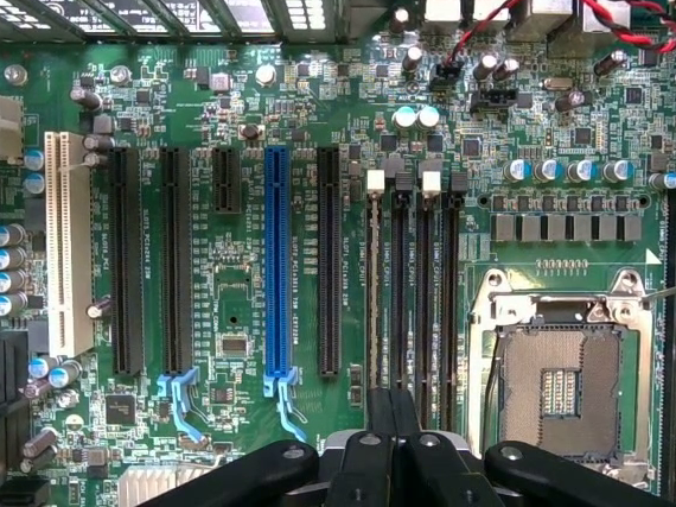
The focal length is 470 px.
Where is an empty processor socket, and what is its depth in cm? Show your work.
Location: (566, 382)
Endpoints: (502, 393), (616, 393)
Apparent size = 616 − 502 = 114 px
Physical size ≈ 4.8 cm
Depth = focal length × physical size / apparent size = 470 × 4.8 / 114 = 19.8 cm
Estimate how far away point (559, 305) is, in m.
0.193
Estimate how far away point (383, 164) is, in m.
0.188
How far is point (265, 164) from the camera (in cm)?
18.9
